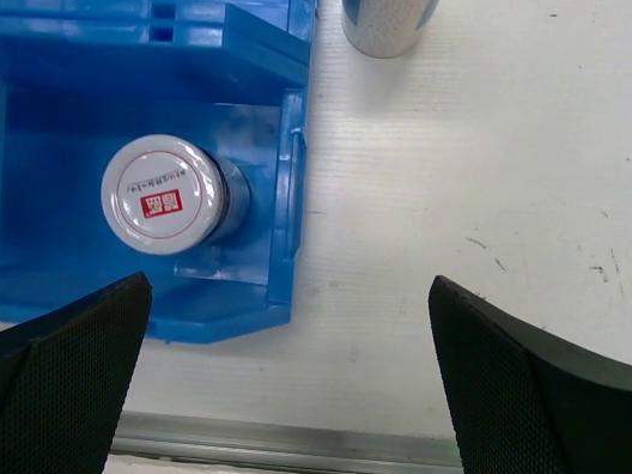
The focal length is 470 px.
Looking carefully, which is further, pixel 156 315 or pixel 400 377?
pixel 400 377

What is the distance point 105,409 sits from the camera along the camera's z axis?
0.118 metres

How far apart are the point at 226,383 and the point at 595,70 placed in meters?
0.337

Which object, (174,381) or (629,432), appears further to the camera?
(174,381)

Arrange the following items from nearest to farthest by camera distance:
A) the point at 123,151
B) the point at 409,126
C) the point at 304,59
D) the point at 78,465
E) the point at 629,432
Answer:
the point at 629,432 → the point at 78,465 → the point at 123,151 → the point at 304,59 → the point at 409,126

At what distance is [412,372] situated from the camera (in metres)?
0.335

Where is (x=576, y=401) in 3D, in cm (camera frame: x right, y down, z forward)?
(3.8, 2.4, 6.8)

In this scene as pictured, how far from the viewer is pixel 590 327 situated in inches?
12.82

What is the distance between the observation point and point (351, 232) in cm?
33.1

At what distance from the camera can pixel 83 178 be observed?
33.5 cm

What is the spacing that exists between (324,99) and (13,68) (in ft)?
0.647

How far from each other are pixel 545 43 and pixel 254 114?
0.668 feet

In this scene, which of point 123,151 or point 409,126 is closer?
point 123,151

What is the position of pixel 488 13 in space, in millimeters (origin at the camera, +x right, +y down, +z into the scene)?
(117, -152, 317)

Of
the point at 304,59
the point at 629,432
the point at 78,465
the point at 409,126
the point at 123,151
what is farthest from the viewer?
the point at 409,126

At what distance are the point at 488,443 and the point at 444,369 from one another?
0.104 feet

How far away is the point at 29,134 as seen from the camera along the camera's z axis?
33.5cm

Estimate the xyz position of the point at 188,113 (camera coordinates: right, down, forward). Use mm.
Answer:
(-90, -88, 329)

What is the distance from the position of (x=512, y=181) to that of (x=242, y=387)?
0.790ft

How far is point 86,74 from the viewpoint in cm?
28.1

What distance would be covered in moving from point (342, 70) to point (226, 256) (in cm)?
15.4

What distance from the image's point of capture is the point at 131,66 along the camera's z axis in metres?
0.257

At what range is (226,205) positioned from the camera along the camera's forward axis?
26.1 centimetres
